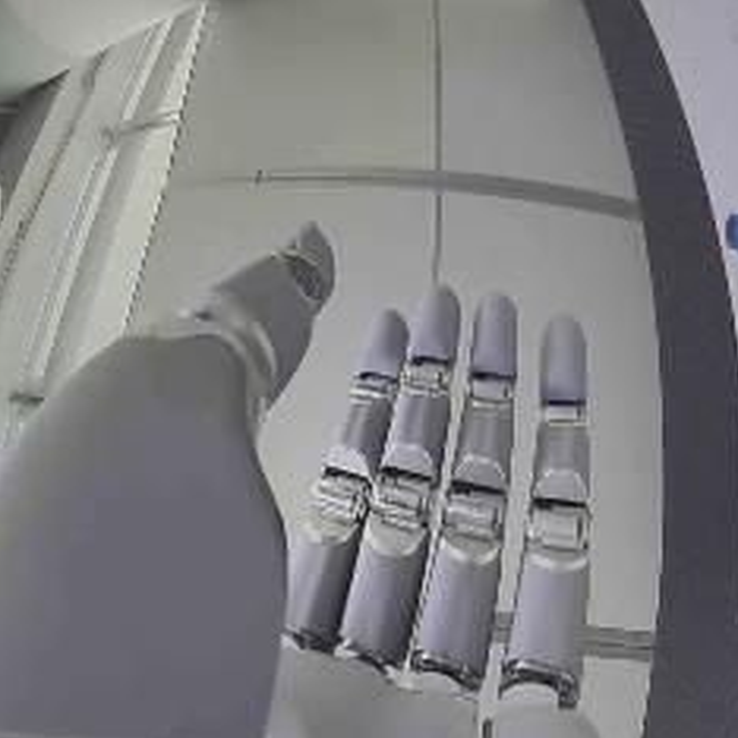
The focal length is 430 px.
| point (x=187, y=250) z-depth | 1.037 meters |
| point (x=540, y=184) z-depth | 0.978 meters |
| point (x=83, y=26) z-depth | 0.966 meters |
| point (x=512, y=121) z-depth | 1.037 meters |
| point (x=250, y=149) z-depth | 1.117 meters |
| point (x=487, y=171) z-depth | 1.001 meters |
